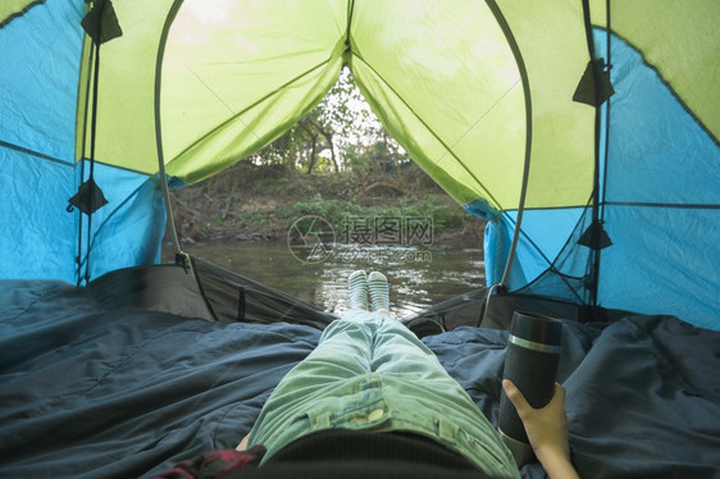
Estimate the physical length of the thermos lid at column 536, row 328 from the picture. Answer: About 2.8 inches
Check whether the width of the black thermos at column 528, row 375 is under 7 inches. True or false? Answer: True
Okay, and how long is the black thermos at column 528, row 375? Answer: About 8.3 inches
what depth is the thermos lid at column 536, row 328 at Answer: About 24.2 inches
